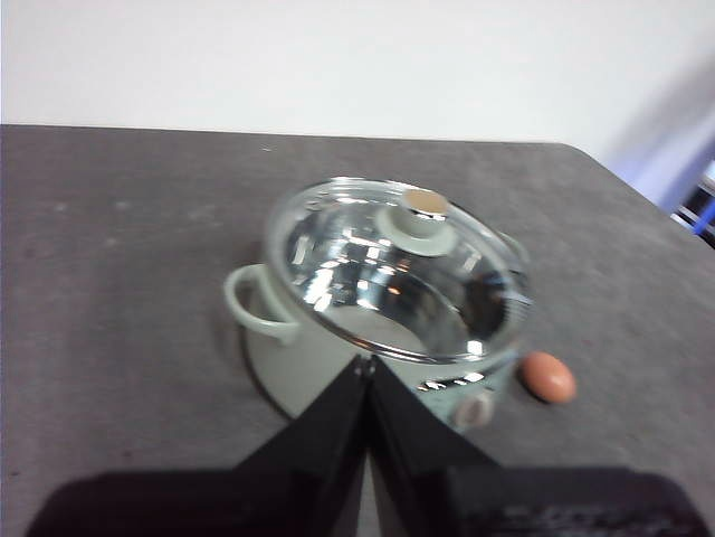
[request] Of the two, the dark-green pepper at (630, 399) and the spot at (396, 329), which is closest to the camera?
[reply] Not visible
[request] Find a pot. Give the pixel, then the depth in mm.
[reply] (324, 364), 362 mm
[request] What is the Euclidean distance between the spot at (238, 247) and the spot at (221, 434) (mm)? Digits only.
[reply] 248
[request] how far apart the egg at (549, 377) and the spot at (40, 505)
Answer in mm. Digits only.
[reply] 457
